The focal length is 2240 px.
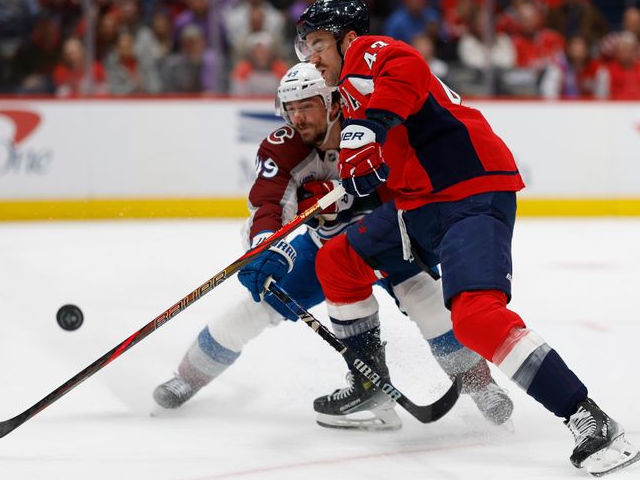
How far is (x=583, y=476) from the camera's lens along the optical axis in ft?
15.2

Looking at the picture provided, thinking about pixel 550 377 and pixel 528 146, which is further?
pixel 528 146

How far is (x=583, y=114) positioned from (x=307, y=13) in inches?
405

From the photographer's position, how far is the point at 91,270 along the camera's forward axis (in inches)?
439

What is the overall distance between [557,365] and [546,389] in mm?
56

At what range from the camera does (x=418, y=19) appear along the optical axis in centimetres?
1596

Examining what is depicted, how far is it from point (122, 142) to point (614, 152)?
135 inches

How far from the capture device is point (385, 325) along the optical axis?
779cm

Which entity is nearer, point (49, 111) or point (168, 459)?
point (168, 459)

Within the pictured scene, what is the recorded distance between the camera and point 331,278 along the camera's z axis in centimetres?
565

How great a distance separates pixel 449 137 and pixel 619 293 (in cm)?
479

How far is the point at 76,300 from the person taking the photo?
9.62 metres

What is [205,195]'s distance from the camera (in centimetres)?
1535

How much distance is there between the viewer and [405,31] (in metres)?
15.9

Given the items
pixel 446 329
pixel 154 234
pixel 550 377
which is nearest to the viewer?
pixel 550 377

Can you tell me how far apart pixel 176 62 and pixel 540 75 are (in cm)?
261

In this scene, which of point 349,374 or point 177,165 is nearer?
point 349,374

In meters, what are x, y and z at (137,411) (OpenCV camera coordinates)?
(-0.50, 0.47, 6.09)

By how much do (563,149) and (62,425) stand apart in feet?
33.7

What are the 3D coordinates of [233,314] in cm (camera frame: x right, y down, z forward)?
(-23, 20, 607)

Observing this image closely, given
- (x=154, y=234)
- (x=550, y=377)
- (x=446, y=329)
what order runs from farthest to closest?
1. (x=154, y=234)
2. (x=446, y=329)
3. (x=550, y=377)

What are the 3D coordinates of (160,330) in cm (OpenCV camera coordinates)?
(-59, 33, 824)

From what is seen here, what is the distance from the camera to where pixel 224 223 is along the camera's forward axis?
590 inches
